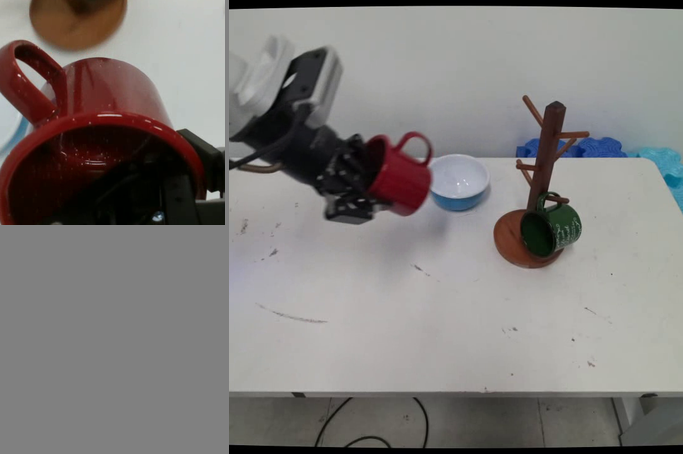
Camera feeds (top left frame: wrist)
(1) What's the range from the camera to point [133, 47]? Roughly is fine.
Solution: 468 millimetres
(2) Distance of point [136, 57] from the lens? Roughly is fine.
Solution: 464 millimetres
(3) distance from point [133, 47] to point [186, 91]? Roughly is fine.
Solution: 97 millimetres
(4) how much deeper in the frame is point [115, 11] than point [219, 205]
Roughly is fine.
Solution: 363 millimetres
